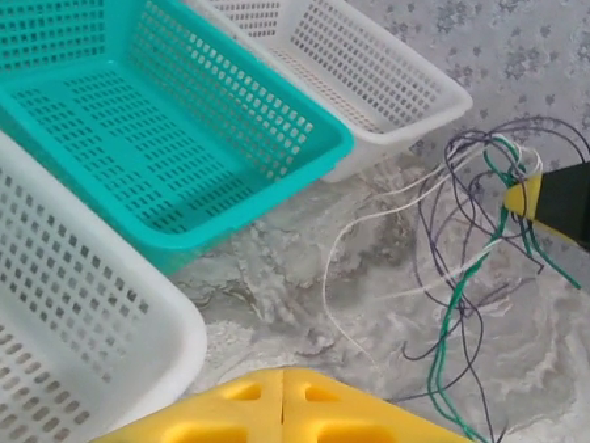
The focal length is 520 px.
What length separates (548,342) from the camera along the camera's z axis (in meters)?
0.56

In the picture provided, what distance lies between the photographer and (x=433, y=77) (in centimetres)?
69.6

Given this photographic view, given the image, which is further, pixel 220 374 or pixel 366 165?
pixel 366 165

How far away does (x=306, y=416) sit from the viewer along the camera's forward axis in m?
0.07

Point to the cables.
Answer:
(462, 283)

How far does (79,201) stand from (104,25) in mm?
349

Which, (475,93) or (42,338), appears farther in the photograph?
(475,93)

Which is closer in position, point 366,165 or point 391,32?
point 366,165

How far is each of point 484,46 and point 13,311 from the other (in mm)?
644

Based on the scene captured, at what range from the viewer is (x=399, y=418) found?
0.240 ft

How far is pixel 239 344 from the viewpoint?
41.5cm

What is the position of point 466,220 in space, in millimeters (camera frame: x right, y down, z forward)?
(218, -1, 665)

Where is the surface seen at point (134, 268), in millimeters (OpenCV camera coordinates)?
(-94, 27, 299)

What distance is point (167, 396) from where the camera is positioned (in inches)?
10.09

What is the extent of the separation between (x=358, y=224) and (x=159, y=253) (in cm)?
29.9

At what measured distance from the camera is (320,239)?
0.54 meters

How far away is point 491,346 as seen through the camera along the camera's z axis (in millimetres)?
524

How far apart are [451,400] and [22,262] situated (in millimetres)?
365
